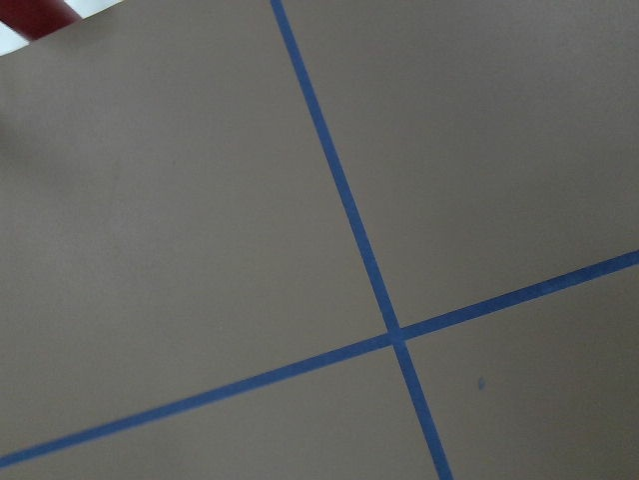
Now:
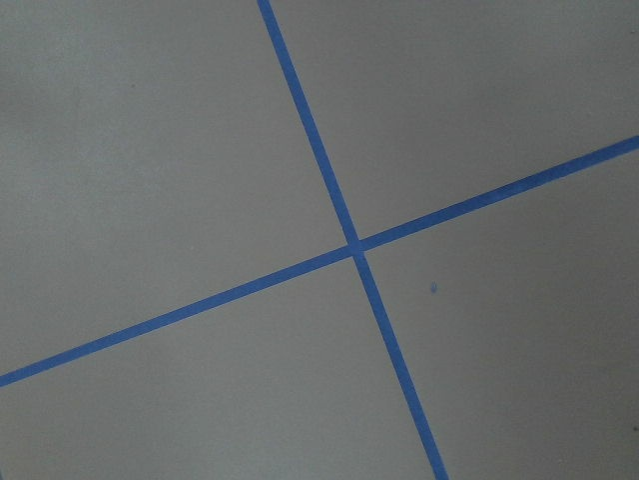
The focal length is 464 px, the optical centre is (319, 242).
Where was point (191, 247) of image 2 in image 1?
[220, 327]
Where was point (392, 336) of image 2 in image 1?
[436, 437]
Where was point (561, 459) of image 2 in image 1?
out of view
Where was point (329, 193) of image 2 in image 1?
[369, 277]
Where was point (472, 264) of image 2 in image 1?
[523, 360]
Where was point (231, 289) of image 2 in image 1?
[259, 375]
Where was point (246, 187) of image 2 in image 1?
[281, 267]
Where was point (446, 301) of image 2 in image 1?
[495, 400]
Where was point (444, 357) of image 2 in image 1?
[494, 464]
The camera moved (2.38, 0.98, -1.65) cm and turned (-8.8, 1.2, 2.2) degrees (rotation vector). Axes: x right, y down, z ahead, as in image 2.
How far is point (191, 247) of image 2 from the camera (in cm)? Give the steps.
Match in image 1: (220, 327)
Lens distortion: small
With the camera's turn undone = (220, 327) rotated by (8.8, -1.2, -2.2) degrees = (213, 259)
Parallax in x = 213 - 191 = 22 px
Pixels from centre = 213 - 319 = -106 px
Depth = (focal length * move right - pixels from centre * move ahead) / parallax = (464 * 2.38 - (-106) * (-1.65)) / 22 = (1104.32 - 174.9) / 22 = 929.42 / 22 = 42.2 cm
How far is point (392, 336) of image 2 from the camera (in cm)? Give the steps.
Match in image 1: (436, 437)
Lens distortion: small
With the camera's turn undone = (436, 437) rotated by (8.8, -1.2, -2.2) degrees = (426, 353)
Parallax in x = 426 - 392 = 34 px
Pixels from centre = 426 - 319 = 107 px
Depth = (focal length * move right - pixels from centre * move ahead) / parallax = (464 * 2.38 - 107 * (-1.65)) / 34 = (1104.32 - (-176.55)) / 34 = 1280.87 / 34 = 37.7 cm
